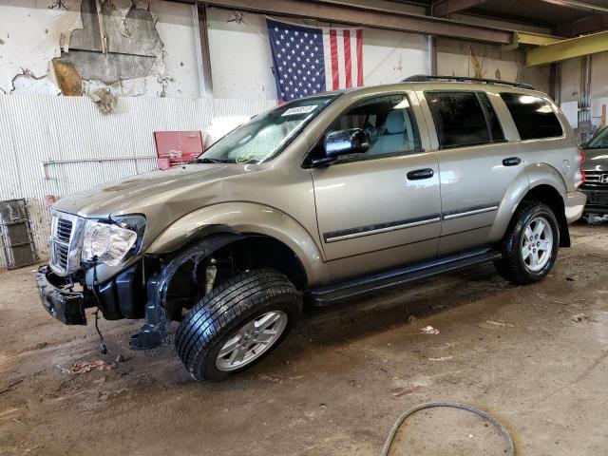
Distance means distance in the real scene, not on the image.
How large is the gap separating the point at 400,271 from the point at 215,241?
4.53 ft

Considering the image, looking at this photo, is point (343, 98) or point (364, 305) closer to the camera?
point (343, 98)

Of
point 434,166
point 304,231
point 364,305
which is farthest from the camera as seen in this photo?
point 364,305

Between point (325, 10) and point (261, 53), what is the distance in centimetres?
137

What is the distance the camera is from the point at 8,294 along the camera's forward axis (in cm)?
470

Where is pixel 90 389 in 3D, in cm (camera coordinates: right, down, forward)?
(-123, 94, 256)

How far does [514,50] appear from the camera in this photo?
12.2 meters

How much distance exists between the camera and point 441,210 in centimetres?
310

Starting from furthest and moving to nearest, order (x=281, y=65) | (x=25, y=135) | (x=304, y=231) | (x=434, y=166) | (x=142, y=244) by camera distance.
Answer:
(x=281, y=65) → (x=25, y=135) → (x=434, y=166) → (x=304, y=231) → (x=142, y=244)

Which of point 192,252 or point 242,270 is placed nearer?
point 192,252

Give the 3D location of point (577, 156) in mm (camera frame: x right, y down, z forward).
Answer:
(2440, -641, 3955)

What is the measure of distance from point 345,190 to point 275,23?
6.40 meters

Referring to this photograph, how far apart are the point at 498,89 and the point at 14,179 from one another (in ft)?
19.8

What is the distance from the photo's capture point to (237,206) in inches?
95.0

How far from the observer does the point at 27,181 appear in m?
6.08

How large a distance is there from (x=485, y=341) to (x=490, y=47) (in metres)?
11.0

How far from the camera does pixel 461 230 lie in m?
3.27

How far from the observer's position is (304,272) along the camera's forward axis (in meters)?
2.67

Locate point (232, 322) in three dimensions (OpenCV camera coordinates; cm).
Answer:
(-37, 48, 227)

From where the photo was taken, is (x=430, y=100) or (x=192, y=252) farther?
(x=430, y=100)

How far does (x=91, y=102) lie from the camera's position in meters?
6.41

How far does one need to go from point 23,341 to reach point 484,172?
3710 mm

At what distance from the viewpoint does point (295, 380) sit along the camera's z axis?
252 cm
